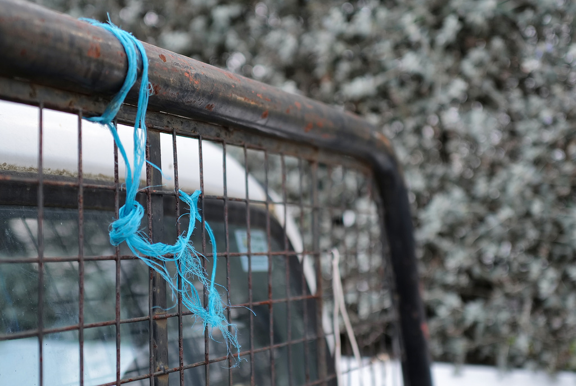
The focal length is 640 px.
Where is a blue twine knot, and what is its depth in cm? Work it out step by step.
Pixel: (135, 209)
Endpoints: (89, 19), (233, 365)
Apparent size = sqrt((233 - 89)^2 + (365 - 19)^2) = 375 px
True size: about 35.5 cm
Depth = focal length * true size / apparent size = 640 * 35.5 / 375 = 60.6 cm
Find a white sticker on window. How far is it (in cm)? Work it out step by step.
Pixel: (254, 248)
Endpoints: (245, 230), (260, 271)
Apparent size = sqrt((260 - 245)^2 + (271 - 230)^2) = 44 px
True size: about 7.7 cm
Depth = focal length * true size / apparent size = 640 * 7.7 / 44 = 112.0 cm
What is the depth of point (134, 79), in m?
0.577
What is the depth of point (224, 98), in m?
0.662
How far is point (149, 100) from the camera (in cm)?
60.4
